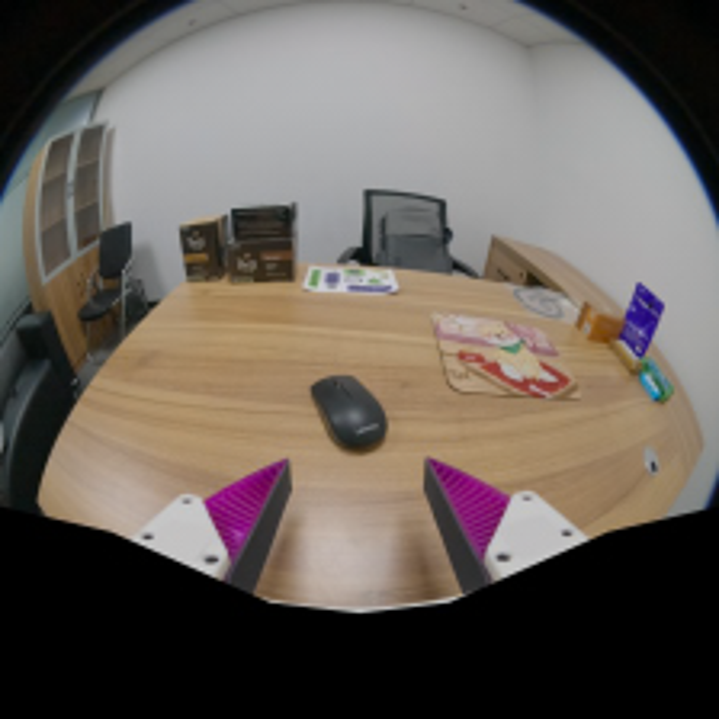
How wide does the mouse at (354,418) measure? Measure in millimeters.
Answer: 57 mm
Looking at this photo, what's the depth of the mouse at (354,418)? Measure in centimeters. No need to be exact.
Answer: 27 cm
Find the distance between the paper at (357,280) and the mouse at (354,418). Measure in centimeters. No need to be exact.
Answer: 40 cm
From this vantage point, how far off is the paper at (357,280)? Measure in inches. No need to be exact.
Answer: 24 in
